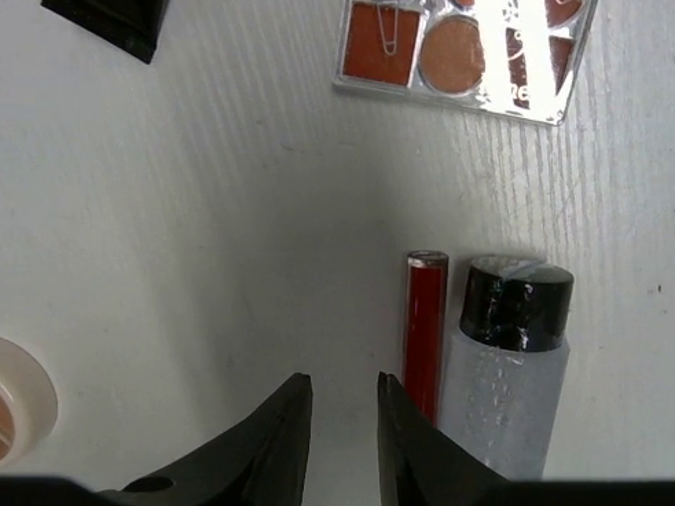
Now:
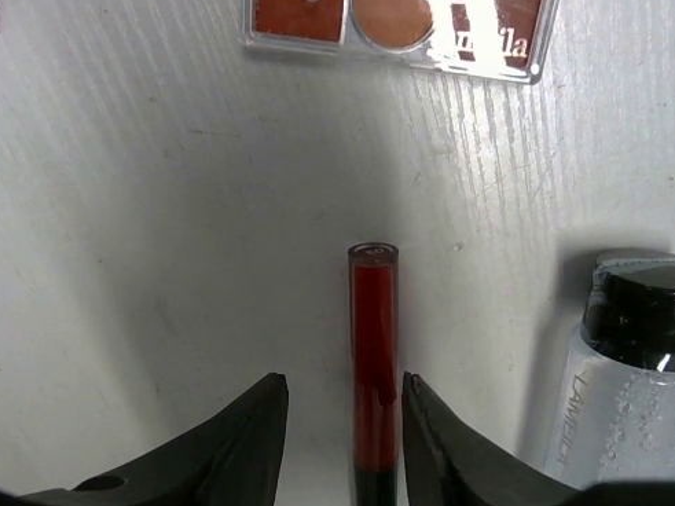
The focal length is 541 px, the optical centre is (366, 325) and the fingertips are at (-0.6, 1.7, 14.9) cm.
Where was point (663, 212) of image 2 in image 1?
[668, 239]
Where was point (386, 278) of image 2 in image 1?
[438, 279]
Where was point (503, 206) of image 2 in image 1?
[531, 225]
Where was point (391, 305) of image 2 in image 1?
[439, 302]
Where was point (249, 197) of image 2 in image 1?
[325, 203]
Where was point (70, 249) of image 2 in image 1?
[179, 236]
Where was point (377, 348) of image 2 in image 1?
[426, 338]
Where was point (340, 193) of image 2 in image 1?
[399, 205]
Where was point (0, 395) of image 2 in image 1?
[103, 352]
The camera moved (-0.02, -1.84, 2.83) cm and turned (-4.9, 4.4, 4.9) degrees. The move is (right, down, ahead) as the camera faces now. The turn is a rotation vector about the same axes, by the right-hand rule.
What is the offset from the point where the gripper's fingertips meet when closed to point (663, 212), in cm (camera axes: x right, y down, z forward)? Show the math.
Match in image 1: (668, 239)
Lens distortion: small
Corrected for the turn = (668, 239) rotated by (4.9, -4.4, -4.9) degrees = (611, 172)
Parallax in x = 611 - 663 = -52 px
Pixels from centre = 611 - 366 = 245 px
Depth = (focal length · move right - pixels from centre · move ahead) / parallax = (541 · (-0.02) - 245 · 2.83) / (-52) = (-10.82 - 693.35) / (-52) = -704.17 / (-52) = 13.5 cm
Right of the camera = (x - centre x) · depth / focal length = (663 - 366) · 13.5 / 541 = 7.4 cm
Down from the camera = (y - centre y) · depth / focal length = (212 - 325) · 13.5 / 541 = -2.8 cm
From the fingertips = (right, down, depth) - fingertips = (7.4, -2.8, 13.5) - (-0.6, 1.7, 14.9) = (8.0, -4.5, -1.4) cm
Between the fingers? no
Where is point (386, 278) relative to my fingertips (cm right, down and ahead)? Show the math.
Match in image 1: (438, 279)
Lens distortion: small
Corrected for the turn = (438, 279) rotated by (4.9, -4.4, -4.9) degrees = (390, 228)
Parallax in y = 228 - 278 = -50 px
Pixels from centre = 228 - 325 = -97 px
Depth = (focal length · move down - pixels from centre · move ahead) / parallax = (541 · (-1.84) - (-97) · 2.83) / (-50) = (-995.44 - (-274.51)) / (-50) = -720.93 / (-50) = 14.4 cm
Right of the camera = (x - centre x) · depth / focal length = (386 - 366) · 14.4 / 541 = 0.5 cm
Down from the camera = (y - centre y) · depth / focal length = (278 - 325) · 14.4 / 541 = -1.3 cm
From the fingertips = (right, down, depth) - fingertips = (0.5, -1.3, 14.4) - (-0.6, 1.7, 14.9) = (1.1, -3.0, -0.5) cm
Between the fingers? no
